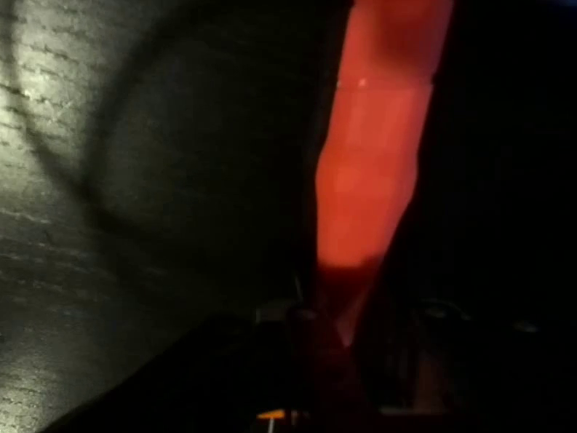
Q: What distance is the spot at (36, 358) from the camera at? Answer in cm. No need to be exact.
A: 18 centimeters.
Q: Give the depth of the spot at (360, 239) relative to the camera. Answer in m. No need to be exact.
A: 0.15 meters.
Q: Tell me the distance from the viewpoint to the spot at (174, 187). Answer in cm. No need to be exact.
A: 16 centimeters.
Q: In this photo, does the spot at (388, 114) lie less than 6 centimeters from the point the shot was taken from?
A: Nope.
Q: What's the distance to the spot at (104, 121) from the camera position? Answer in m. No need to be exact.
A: 0.16 meters.
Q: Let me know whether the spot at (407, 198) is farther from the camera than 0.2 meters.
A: Nope.
